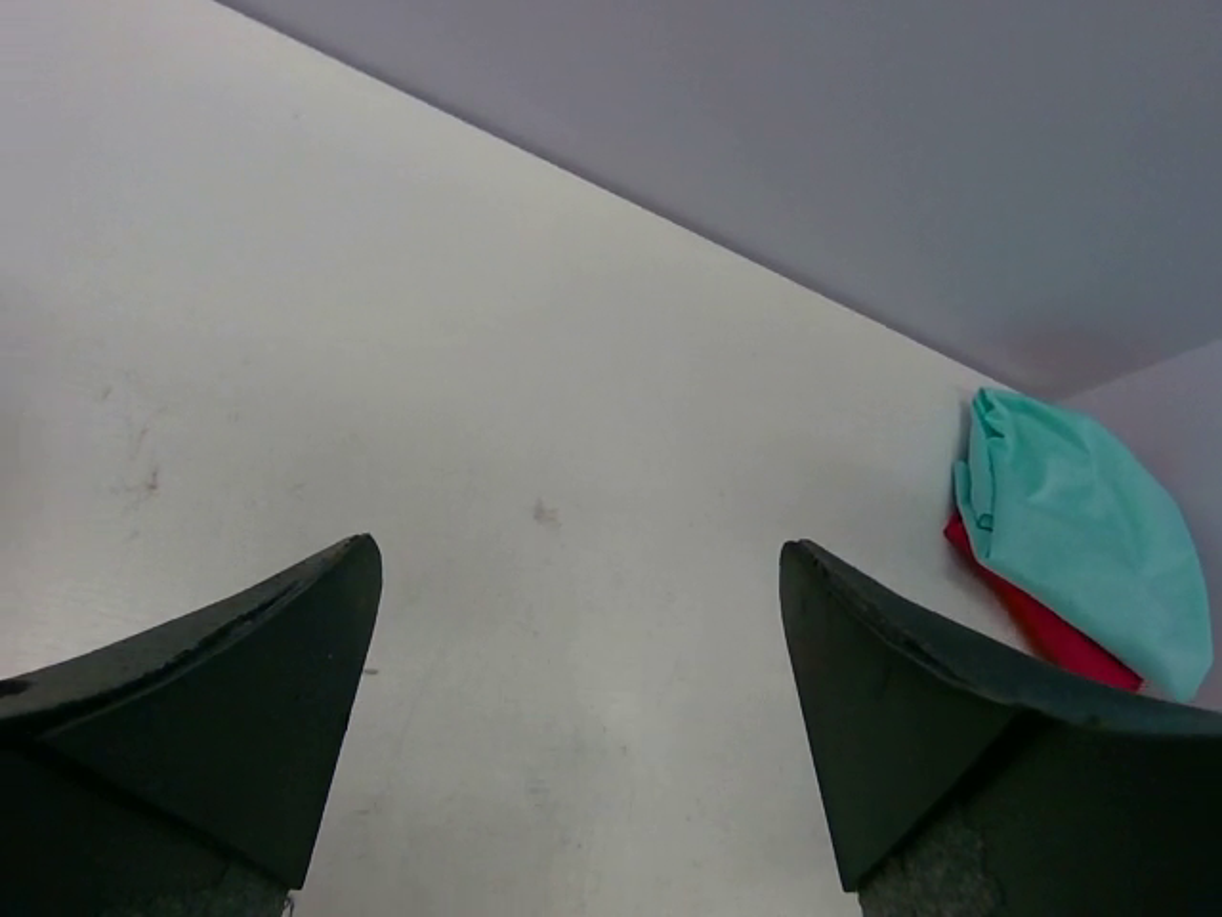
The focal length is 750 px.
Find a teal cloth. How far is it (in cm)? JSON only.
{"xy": [1066, 516], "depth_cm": 62.3}
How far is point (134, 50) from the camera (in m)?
0.377
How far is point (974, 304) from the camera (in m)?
0.680
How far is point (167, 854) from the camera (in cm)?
7.9
